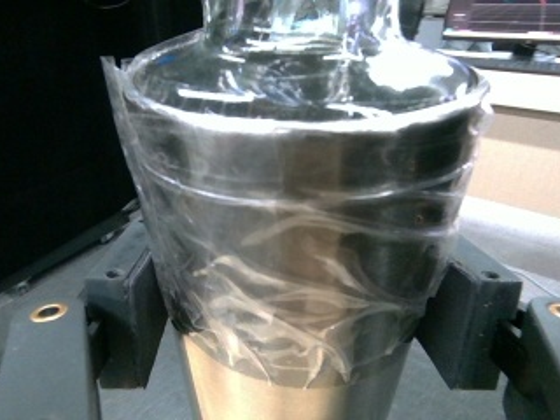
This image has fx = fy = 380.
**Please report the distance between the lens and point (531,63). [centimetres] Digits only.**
148

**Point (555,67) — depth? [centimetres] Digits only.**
142

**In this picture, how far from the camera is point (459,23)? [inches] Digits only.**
65

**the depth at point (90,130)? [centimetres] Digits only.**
133

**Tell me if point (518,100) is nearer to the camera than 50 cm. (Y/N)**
N

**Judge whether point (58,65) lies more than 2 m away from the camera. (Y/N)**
N

